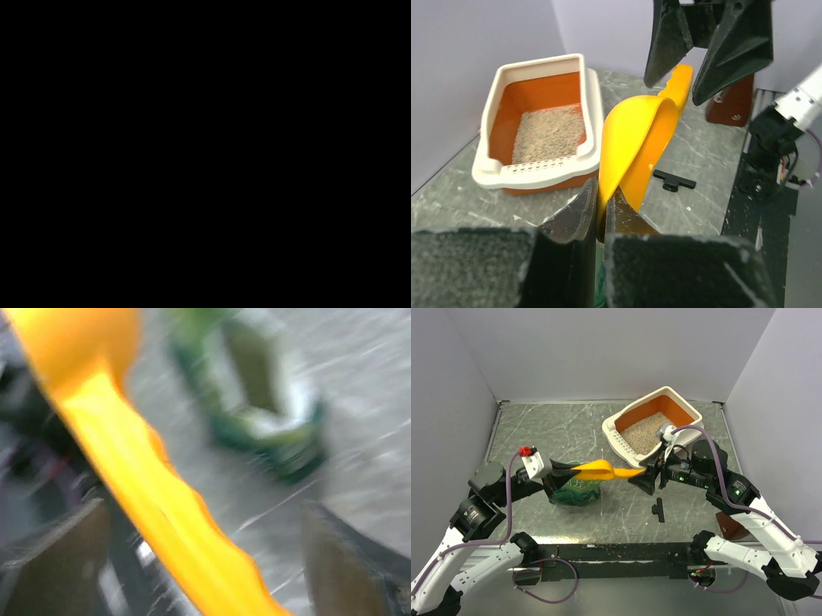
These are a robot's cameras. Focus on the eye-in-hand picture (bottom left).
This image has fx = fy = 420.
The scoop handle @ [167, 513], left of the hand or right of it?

left

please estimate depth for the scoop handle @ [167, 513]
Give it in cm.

13.2

